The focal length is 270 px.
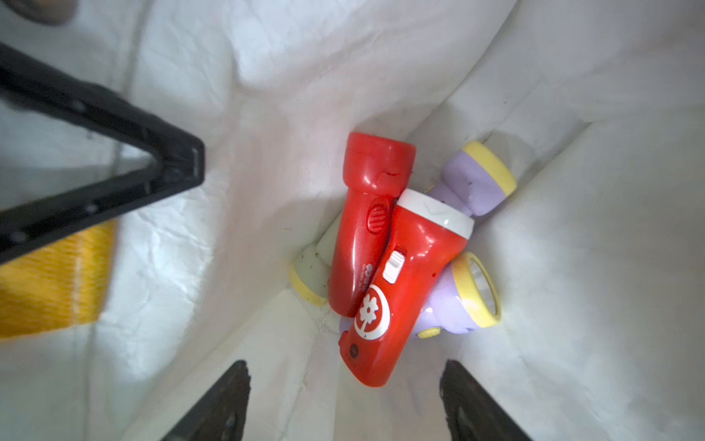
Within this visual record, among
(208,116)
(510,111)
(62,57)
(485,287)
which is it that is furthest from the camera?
(510,111)

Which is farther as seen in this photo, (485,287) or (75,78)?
(485,287)

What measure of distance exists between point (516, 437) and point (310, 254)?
0.578 ft

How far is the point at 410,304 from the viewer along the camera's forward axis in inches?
6.30

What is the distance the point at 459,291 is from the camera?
6.23 inches

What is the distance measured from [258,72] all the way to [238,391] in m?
0.10

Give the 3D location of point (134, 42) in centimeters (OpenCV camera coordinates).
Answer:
(-5.9, -4.5, 7.3)

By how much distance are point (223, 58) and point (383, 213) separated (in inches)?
4.40

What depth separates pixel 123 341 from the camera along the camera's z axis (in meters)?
0.10

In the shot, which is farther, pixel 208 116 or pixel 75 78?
pixel 208 116

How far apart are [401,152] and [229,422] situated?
137 millimetres

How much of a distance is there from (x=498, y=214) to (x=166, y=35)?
0.20 meters

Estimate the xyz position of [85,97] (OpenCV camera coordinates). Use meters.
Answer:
(-0.065, -0.028, 0.065)

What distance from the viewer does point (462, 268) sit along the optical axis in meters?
0.16

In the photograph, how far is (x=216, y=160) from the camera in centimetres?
10.3

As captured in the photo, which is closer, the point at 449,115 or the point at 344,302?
the point at 344,302

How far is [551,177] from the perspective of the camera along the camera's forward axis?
7.29 inches

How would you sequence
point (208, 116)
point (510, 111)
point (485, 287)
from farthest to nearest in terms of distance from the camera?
point (510, 111) > point (485, 287) > point (208, 116)

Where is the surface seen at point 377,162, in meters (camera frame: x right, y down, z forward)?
(0.014, -0.031, 0.157)

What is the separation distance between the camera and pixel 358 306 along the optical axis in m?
0.19

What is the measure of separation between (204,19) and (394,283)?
13.9cm

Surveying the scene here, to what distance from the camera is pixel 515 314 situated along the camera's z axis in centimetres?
17.0

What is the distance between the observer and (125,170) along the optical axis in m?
0.08
